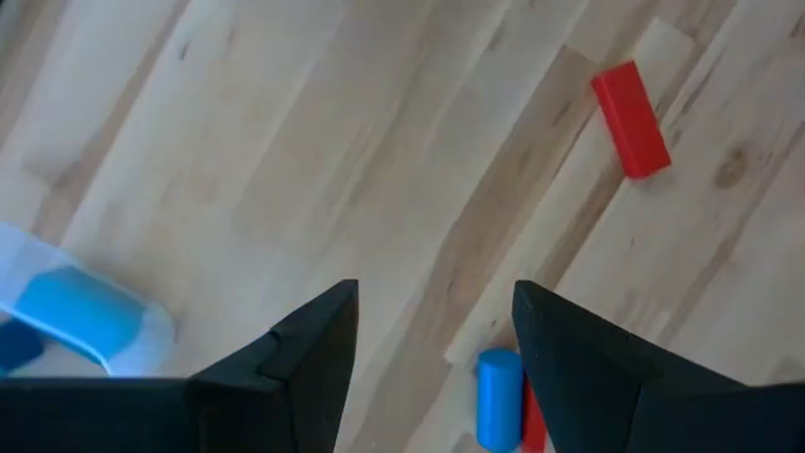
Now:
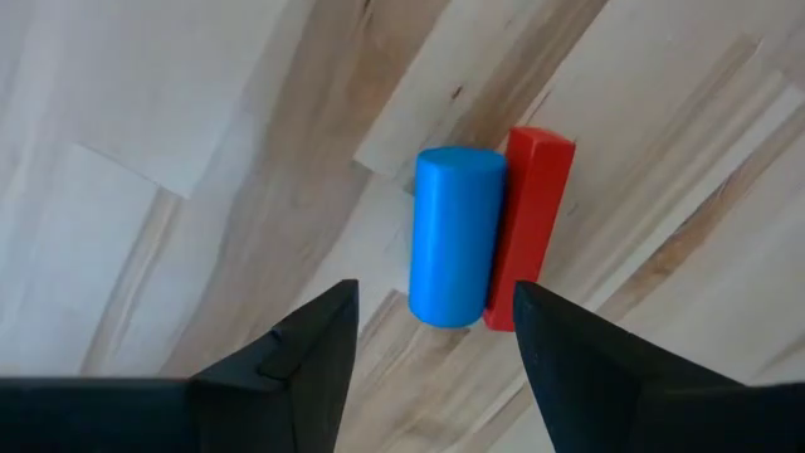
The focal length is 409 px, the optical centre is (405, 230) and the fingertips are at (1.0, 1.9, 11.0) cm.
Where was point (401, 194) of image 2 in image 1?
[469, 375]
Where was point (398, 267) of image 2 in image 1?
[468, 417]
